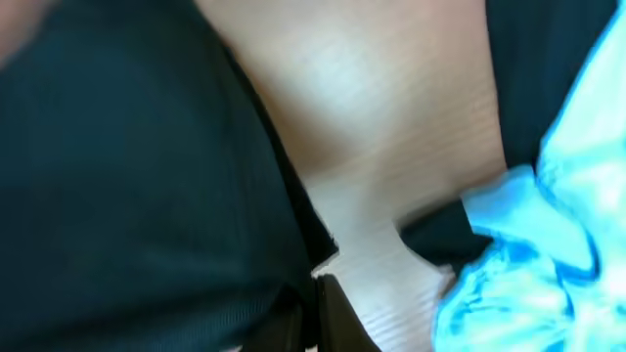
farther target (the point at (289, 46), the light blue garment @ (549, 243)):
the point at (289, 46)
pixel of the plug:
not in view
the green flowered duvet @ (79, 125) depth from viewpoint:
green flowered duvet not visible
